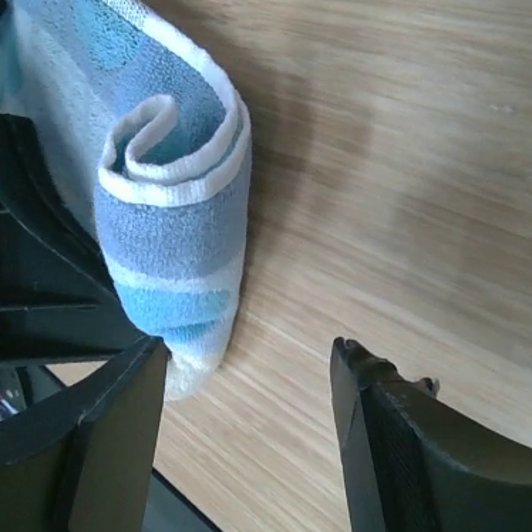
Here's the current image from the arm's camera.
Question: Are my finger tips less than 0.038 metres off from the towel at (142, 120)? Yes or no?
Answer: No

